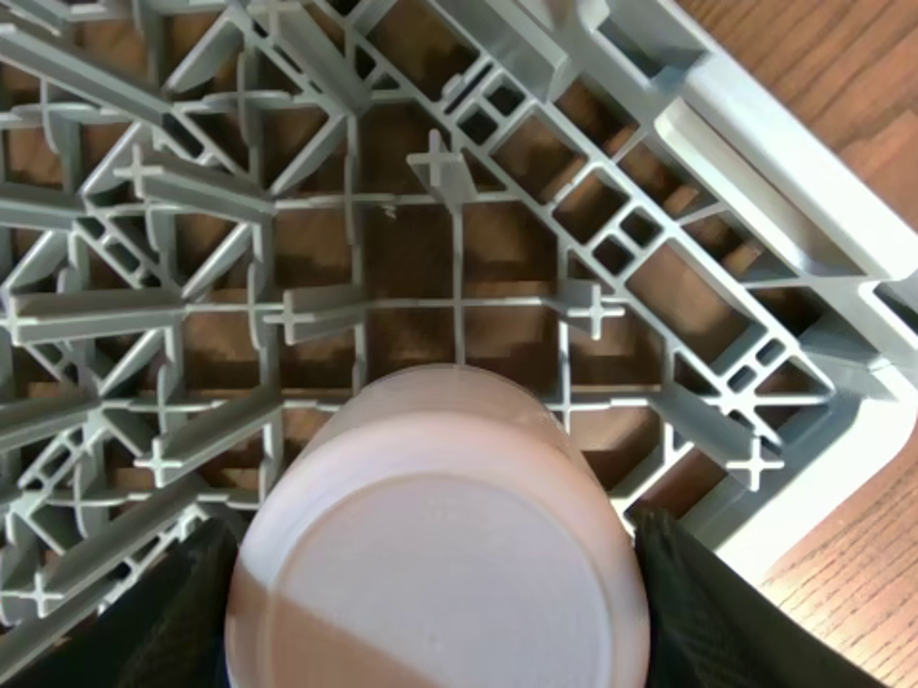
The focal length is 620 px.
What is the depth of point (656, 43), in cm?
14.6
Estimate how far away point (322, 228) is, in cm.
23.9
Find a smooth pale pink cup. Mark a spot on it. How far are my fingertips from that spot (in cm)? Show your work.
Where the fingertips would meet: pixel (442, 568), depth ≈ 9.5 cm
Smooth pale pink cup: pixel (438, 572), depth ≈ 7.7 cm
Ahead = object depth − fingertip depth = 7.7 − 9.5 = -1.8 cm
Right of the fingertips ≈ 0.0 cm
Down from the fingertips ≈ -0.6 cm
Straight-line distance = √(ahead² + right² + down²) = √((-1.8)² + 0.0² + (-0.6)²) = 1.9 cm
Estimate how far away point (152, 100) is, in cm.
22.0
